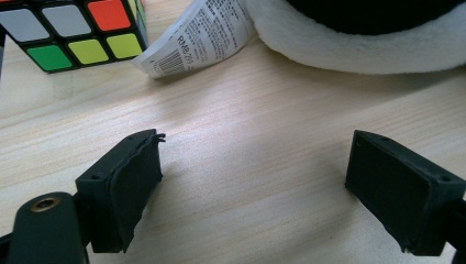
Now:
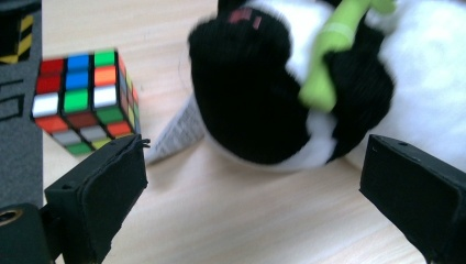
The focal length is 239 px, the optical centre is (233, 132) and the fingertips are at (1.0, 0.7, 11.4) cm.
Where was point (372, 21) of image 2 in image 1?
out of view
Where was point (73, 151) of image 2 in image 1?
[45, 65]
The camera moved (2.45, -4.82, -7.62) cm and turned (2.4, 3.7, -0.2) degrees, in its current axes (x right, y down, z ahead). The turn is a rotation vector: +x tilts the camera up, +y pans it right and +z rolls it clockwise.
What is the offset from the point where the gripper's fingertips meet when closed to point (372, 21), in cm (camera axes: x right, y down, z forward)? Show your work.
Same point in image 1: out of view, so can't triangulate
Depth by eye ≈ 14.9 cm
Right of the camera ≈ 8.8 cm
Down from the camera ≈ -7.0 cm
From the fingertips = (right, down, depth) − fingertips = (8.8, -7.0, 14.9) − (1.0, 0.7, 11.4) = (7.8, -7.7, 3.5) cm
If I closed now, would that point be between the fingertips? no
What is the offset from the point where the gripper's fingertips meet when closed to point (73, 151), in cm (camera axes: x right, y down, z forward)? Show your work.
Same point in image 1: (45, 65)
Lens distortion: small
With the camera's turn undone = (45, 65) rotated by (-2.4, -3.7, 0.2) degrees = (21, 72)
Disparity in y = 72 − 151 = -79 px
Pixels from centre = 72 − 132 = -60 px
Depth = (focal length × move down − pixels from centre × move ahead) / disparity = (239 × (-4.82) − (-60) × (-7.62)) / (-79) = (-1151.98 − 457.2) / (-79) = -1609.18 / (-79) = 20.4 cm
Right of the camera = (x − centre x) × depth / focal length = (73 − 233) × 20.4 / 239 = -13.7 cm
Down from the camera = (y − centre y) × depth / focal length = (151 − 132) × 20.4 / 239 = 1.6 cm
From the fingertips = (right, down, depth) − fingertips = (-13.7, 1.6, 20.4) − (1.0, 0.7, 11.4) = (-14.7, 0.9, 9.0) cm
If I closed now, would that point be between the fingertips? no
